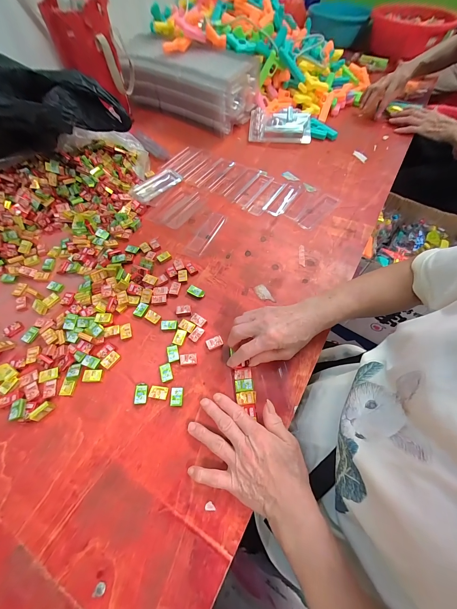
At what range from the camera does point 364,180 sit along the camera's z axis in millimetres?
602

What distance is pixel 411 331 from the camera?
0.881 feet

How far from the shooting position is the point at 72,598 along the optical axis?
0.251 metres

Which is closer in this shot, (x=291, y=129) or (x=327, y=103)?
(x=291, y=129)

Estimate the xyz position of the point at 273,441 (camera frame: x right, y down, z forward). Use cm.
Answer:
(5.4, 16.6, 29.0)

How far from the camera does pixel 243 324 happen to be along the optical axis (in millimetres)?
341

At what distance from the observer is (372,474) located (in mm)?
225

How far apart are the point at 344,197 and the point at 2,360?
74.1 centimetres

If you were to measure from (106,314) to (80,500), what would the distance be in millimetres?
246

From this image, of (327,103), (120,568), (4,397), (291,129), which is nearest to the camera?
(120,568)

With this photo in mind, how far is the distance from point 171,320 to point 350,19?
139.2cm

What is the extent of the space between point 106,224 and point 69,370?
315mm

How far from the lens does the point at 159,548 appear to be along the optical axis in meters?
0.270

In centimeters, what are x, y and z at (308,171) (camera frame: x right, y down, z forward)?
(20.7, -34.6, 62.4)

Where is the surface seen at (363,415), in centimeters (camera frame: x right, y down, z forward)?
(15.8, 12.9, 28.0)

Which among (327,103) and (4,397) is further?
(327,103)

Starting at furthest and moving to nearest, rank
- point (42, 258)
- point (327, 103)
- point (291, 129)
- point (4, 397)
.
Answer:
1. point (327, 103)
2. point (291, 129)
3. point (42, 258)
4. point (4, 397)

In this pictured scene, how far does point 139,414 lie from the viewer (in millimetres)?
338

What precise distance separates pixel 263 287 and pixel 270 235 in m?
0.135

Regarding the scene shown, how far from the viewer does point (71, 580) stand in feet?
0.845

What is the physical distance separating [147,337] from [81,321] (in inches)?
4.27

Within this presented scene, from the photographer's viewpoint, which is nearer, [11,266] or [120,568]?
[120,568]

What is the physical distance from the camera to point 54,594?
0.829ft
